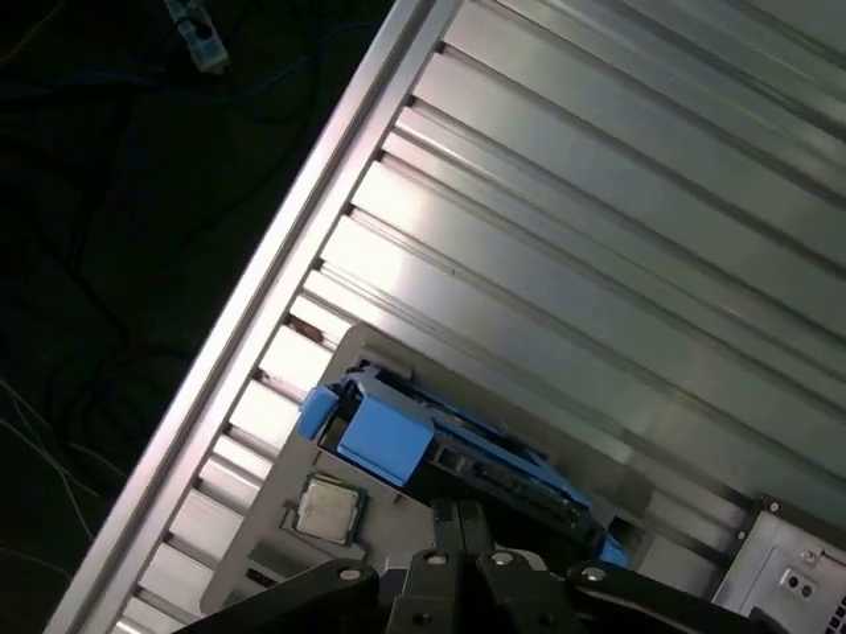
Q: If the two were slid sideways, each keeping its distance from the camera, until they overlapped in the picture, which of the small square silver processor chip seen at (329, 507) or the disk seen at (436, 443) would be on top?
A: the disk
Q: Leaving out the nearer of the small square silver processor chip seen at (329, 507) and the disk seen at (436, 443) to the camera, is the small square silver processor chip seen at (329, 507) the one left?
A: yes
